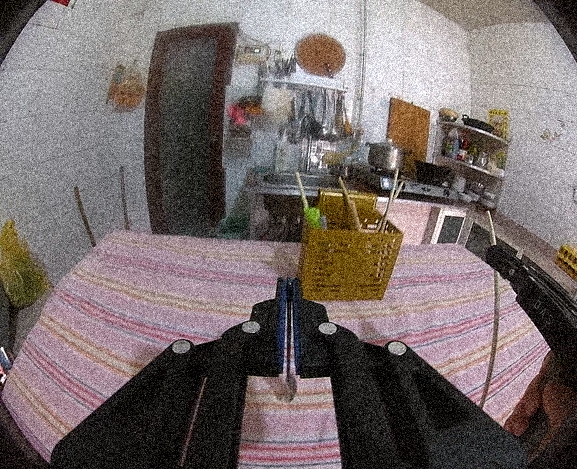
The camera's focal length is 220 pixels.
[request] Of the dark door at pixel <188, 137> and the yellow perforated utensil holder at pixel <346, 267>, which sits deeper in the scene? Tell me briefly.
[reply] The dark door, I'd say.
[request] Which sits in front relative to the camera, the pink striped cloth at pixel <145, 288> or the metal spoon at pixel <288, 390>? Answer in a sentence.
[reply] Pretty sure it's the metal spoon.
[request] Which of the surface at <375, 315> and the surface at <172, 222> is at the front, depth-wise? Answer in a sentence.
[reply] That's the surface at <375, 315>.
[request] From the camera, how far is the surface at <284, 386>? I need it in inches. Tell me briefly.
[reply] Somewhere near 8.2 in.
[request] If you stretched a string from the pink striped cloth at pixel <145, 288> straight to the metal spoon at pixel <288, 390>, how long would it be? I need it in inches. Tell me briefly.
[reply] About 11.1 in apart.
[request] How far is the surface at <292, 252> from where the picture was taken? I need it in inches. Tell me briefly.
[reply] Approximately 19.1 in.
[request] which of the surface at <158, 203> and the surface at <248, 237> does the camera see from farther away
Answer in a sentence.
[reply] The surface at <158, 203> is the farther one.
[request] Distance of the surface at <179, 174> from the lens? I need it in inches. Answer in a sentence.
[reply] It's 58.7 in away.
